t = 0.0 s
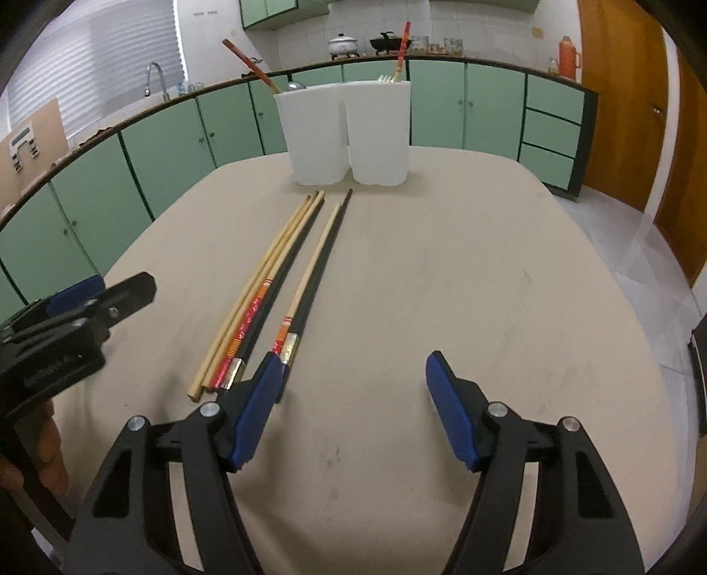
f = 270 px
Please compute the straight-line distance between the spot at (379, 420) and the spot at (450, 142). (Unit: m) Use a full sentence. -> The estimated distance from the spot at (450, 142) to the spot at (379, 420) is 1.794 meters.
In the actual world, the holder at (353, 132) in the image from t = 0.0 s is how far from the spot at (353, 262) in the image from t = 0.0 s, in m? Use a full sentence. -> The distance separating the holder at (353, 132) in the image from t = 0.0 s and the spot at (353, 262) in the image from t = 0.0 s is roughly 0.160 meters.
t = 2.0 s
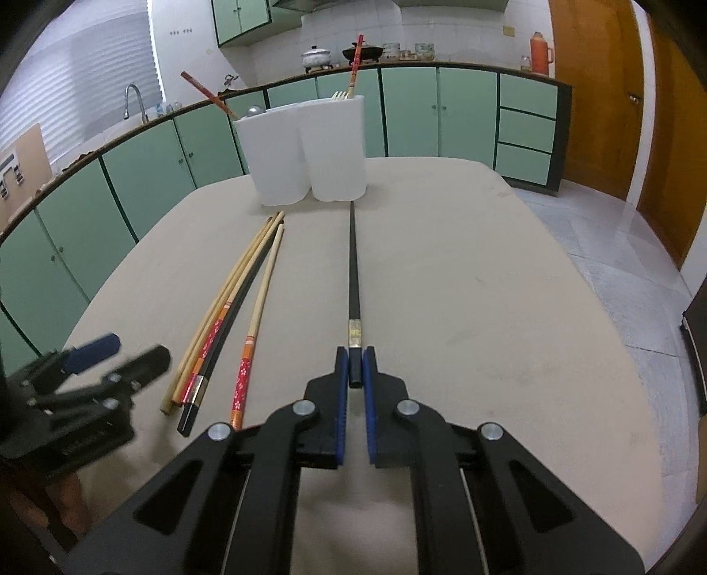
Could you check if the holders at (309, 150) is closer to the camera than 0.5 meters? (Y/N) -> Y
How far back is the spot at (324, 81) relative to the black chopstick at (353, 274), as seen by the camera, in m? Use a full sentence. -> Taking the black chopstick at (353, 274) as the reference, the spot at (324, 81) is farther away by 1.258 meters.
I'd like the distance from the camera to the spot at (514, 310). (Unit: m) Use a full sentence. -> As far as I can tell, the spot at (514, 310) is 0.164 meters from the camera.
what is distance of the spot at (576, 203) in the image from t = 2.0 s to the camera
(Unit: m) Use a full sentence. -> The spot at (576, 203) in the image from t = 2.0 s sits 1.298 meters from the camera.
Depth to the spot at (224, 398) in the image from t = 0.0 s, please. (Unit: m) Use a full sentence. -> Seen from the camera, the spot at (224, 398) in the image from t = 0.0 s lies at a depth of 0.081 meters.
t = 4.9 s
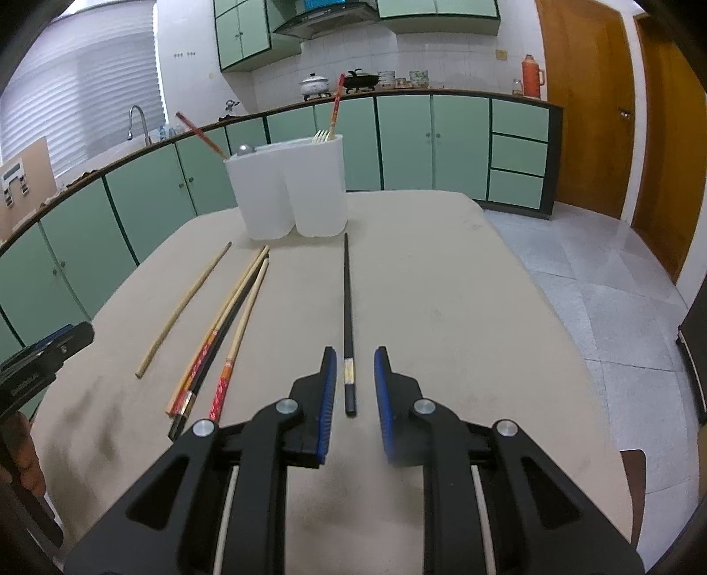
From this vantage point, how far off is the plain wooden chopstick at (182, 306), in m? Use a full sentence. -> From the viewpoint of this photo, the plain wooden chopstick at (182, 306) is 0.254 meters away.
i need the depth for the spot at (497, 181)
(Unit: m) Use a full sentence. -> The spot at (497, 181) sits 1.447 meters from the camera.
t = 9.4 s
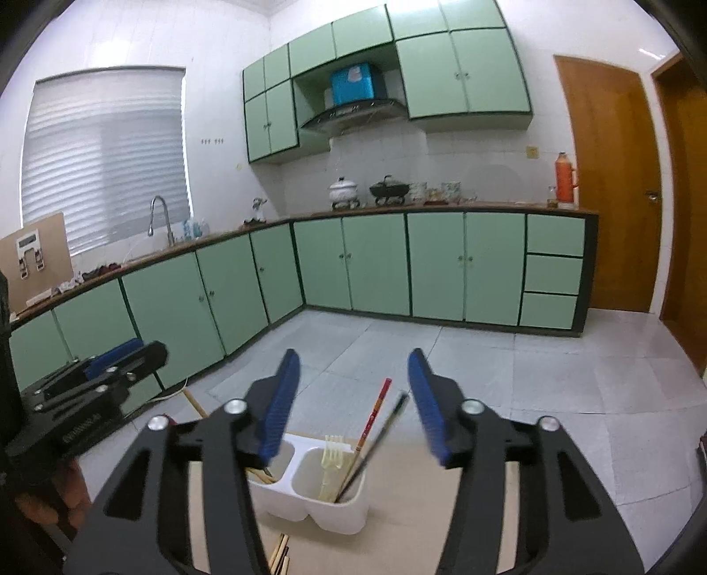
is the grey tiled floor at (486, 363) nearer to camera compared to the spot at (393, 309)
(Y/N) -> Y
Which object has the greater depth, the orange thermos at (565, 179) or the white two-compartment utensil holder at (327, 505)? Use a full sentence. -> Measured from the camera, the farther of the orange thermos at (565, 179) and the white two-compartment utensil holder at (327, 505) is the orange thermos.
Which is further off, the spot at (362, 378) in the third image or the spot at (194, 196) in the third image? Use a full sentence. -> Of the spot at (362, 378) in the third image and the spot at (194, 196) in the third image, the more remote from the camera is the spot at (194, 196) in the third image.
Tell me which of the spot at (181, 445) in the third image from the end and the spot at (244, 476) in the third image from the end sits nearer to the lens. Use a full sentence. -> Looking at the spot at (181, 445) in the third image from the end and the spot at (244, 476) in the third image from the end, the camera sits closer to the spot at (244, 476) in the third image from the end.
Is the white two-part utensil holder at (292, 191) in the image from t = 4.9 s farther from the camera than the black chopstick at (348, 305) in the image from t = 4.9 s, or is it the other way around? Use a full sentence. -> Looking at the white two-part utensil holder at (292, 191) in the image from t = 4.9 s and the black chopstick at (348, 305) in the image from t = 4.9 s, the one further back is the white two-part utensil holder.
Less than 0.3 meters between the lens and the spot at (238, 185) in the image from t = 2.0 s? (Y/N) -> N
